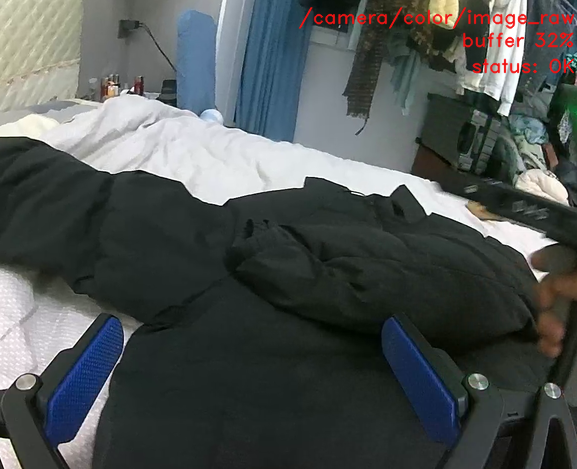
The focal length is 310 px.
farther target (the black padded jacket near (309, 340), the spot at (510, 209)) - The black padded jacket near (309, 340).
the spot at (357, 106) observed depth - 133.9 cm.
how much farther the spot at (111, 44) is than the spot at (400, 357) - 88.8 cm.
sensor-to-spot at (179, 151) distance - 63.7 cm.
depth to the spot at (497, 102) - 112.9 cm.
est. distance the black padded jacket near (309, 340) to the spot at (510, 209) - 19.5 cm.
